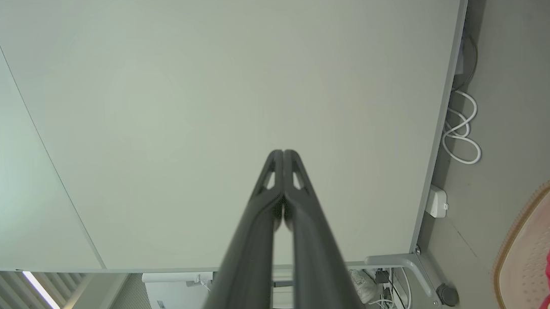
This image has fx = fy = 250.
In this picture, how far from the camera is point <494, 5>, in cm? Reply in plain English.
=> The distance from the camera to point <494, 5> is 51.9 centimeters.
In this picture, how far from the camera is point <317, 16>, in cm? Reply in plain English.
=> The distance from the camera to point <317, 16> is 55.1 centimeters.
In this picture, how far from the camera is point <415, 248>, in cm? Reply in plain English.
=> The distance from the camera to point <415, 248> is 90.3 centimeters.
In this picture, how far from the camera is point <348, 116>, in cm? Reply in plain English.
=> The distance from the camera to point <348, 116> is 66.4 centimeters.
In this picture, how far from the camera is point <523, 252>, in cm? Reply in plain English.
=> The distance from the camera to point <523, 252> is 37.7 centimeters.
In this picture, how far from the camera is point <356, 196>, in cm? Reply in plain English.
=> The distance from the camera to point <356, 196> is 79.0 centimeters.
